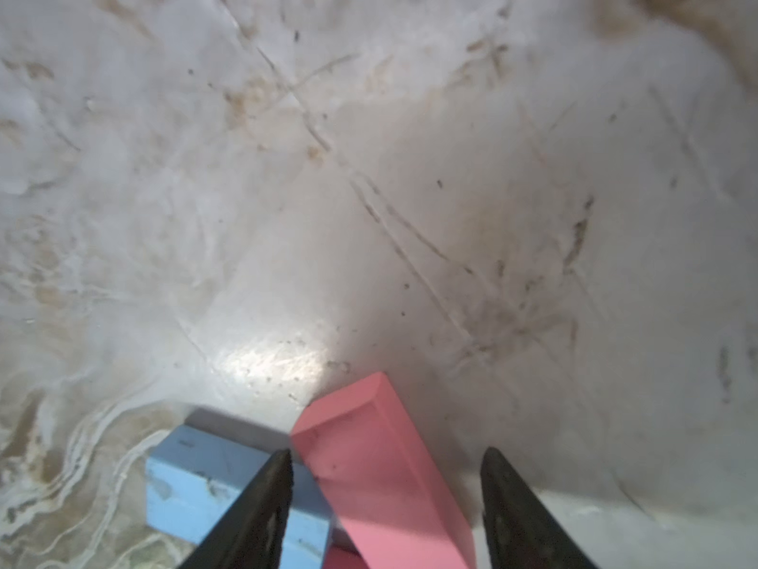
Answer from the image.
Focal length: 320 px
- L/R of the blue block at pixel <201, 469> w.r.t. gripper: left
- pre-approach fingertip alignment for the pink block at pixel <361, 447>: left 0.8 cm, up 1.4 cm
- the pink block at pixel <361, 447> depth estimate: 8.4 cm
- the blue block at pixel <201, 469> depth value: 9.8 cm
